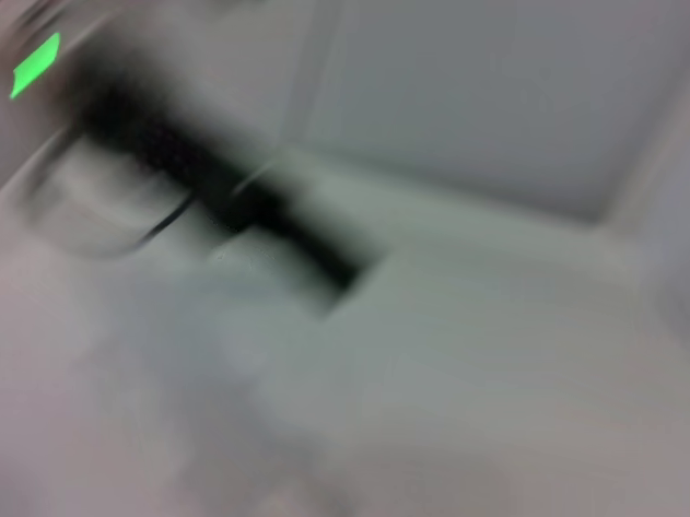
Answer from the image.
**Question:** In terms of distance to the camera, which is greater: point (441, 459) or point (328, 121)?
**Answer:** Point (328, 121).

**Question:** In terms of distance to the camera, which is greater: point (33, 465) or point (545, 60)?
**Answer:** Point (545, 60).

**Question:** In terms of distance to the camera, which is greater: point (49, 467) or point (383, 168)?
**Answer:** Point (383, 168).

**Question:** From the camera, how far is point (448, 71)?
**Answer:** 73.5cm.

